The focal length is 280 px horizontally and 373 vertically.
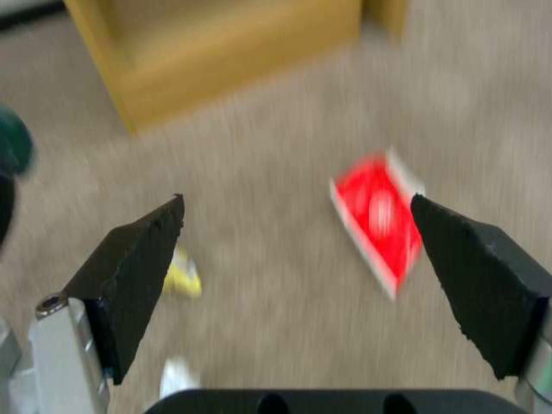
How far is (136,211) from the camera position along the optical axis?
1.747 feet

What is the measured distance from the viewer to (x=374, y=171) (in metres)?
0.481

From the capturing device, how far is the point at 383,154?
55.9 centimetres
